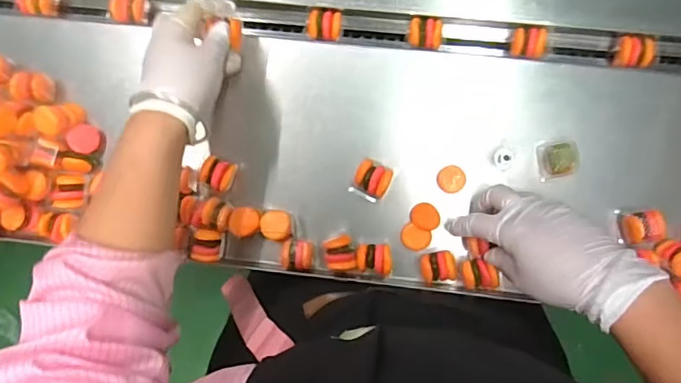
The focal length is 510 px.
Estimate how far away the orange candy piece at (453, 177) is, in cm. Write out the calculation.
Endpoints: (436, 179), (466, 179)
Real size ~ 3.0 cm
Size in pixels = 466 - 436 = 30 px
Depth = focal length * real size / size in pixels = 510 * 3.0 / 30 = 51.0 cm
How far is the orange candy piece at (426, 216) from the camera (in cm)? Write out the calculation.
Endpoints: (409, 216), (440, 216)
Real size ~ 3.0 cm
Size in pixels = 440 - 409 = 31 px
Depth = focal length * real size / size in pixels = 510 * 3.0 / 31 = 49.4 cm
